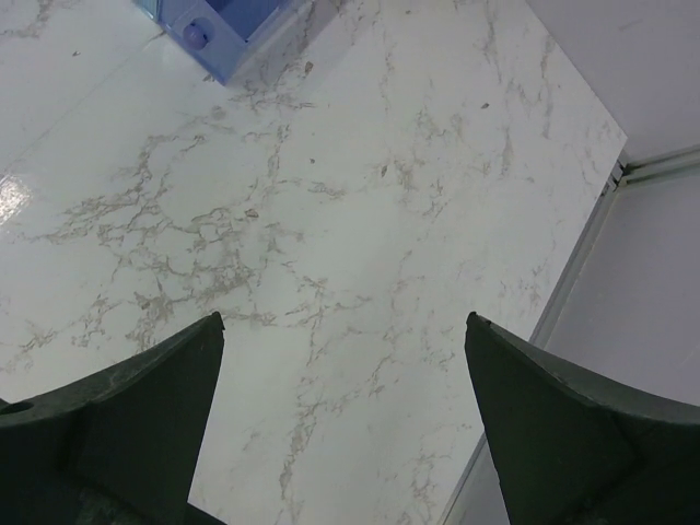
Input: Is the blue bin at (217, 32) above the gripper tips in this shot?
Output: Yes.
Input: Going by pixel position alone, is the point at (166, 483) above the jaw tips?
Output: No.
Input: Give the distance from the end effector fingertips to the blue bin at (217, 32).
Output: Measured at the fingertips, my distance to the blue bin is 29.1 centimeters.
